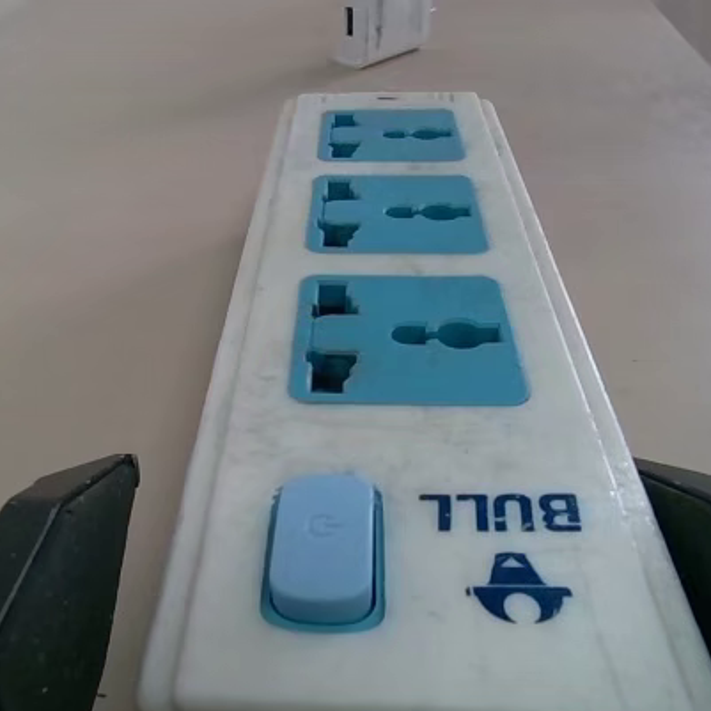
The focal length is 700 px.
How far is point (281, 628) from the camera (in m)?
0.07
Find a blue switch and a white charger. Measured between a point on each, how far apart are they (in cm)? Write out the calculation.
Blue switch: pixel (321, 546), depth ≈ 7.4 cm
White charger: pixel (378, 27), depth ≈ 29.0 cm
Difference across the image ≈ 18.3 cm
Depth difference = 29.0 − 7.4 = 21.6 cm
Total distance = √(difference across the image² + depth difference²) = √(18.3² + 21.6²) = 28.3 cm
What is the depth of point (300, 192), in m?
0.14
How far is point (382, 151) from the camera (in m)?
0.16
